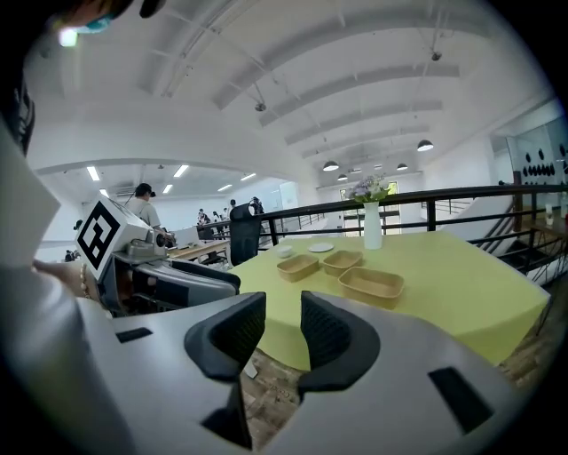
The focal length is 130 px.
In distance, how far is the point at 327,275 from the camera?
0.454 meters

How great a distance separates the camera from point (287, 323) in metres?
0.275

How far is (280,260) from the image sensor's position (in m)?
0.682

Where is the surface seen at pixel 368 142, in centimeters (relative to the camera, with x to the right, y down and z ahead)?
(342.5, -323.9, 425.2)

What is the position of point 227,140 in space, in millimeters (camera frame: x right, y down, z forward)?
(-1243, -1921, 2654)

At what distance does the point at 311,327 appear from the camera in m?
0.084

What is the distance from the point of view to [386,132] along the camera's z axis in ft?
11.561

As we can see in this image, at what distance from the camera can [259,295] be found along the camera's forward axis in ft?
0.317

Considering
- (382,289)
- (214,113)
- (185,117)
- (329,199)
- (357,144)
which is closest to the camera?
(382,289)

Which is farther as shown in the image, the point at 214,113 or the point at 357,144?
the point at 357,144

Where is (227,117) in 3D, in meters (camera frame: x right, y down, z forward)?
(-1.305, -2.572, 2.584)

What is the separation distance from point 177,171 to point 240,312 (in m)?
4.887

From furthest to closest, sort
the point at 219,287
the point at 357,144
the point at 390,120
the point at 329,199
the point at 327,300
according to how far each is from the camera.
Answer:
the point at 329,199, the point at 357,144, the point at 390,120, the point at 219,287, the point at 327,300

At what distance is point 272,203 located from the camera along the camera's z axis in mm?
5742

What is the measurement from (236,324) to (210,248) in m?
1.631

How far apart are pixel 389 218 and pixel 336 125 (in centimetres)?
429.1

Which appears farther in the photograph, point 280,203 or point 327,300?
point 280,203

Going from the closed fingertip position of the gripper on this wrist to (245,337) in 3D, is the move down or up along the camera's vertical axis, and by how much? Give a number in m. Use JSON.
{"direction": "down", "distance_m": 0.021}

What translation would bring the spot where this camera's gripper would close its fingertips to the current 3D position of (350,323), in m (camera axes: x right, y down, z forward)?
(0.042, -0.001, -0.051)

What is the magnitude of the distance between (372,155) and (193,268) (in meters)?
6.972

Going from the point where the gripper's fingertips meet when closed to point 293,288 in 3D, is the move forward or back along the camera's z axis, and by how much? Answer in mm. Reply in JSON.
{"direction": "forward", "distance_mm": 313}

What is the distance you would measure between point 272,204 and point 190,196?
10.954 ft

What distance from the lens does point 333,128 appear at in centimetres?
361.1

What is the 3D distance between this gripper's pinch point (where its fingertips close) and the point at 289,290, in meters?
0.346

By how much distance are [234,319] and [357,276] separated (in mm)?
433

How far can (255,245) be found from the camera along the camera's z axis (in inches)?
49.80

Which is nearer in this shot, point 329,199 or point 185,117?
point 185,117
